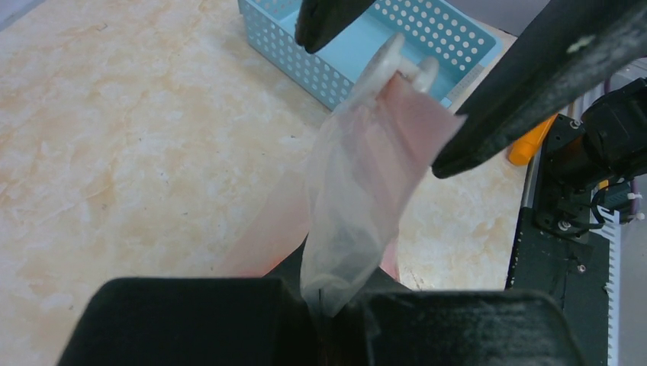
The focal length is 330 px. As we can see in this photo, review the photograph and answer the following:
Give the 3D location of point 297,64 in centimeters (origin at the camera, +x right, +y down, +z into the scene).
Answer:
(-4.0, -15.0, 41.7)

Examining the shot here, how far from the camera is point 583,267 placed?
39.2 cm

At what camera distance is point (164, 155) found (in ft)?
1.257

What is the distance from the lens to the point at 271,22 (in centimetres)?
38.8

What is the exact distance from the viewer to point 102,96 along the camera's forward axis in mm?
403

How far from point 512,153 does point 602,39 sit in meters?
0.456

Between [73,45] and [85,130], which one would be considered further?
[73,45]

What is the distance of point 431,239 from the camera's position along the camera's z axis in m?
0.389

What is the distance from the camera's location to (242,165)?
15.48 inches

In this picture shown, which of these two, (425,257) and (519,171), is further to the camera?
(519,171)

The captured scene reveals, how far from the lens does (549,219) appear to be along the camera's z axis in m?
0.412

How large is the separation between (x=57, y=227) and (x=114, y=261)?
0.071 metres

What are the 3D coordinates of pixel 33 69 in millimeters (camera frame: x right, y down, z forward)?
(-367, -141, 405)

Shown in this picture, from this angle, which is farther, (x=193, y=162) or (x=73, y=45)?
(x=73, y=45)

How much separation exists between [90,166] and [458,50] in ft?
1.632

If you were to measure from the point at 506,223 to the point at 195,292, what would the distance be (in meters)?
0.449

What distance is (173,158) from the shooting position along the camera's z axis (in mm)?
384
